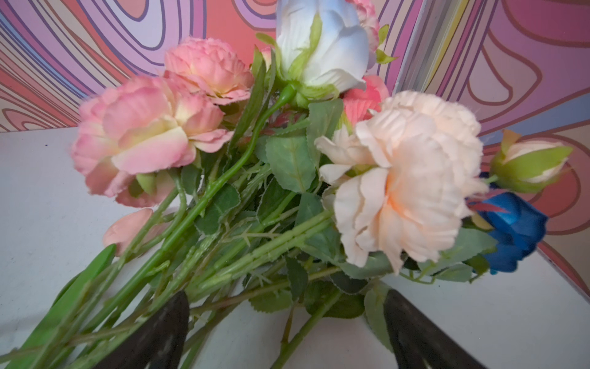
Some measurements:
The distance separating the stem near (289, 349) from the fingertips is 4.7 cm.
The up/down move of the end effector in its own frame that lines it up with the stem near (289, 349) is 4.7 cm down.
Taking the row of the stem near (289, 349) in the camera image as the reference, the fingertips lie above it.
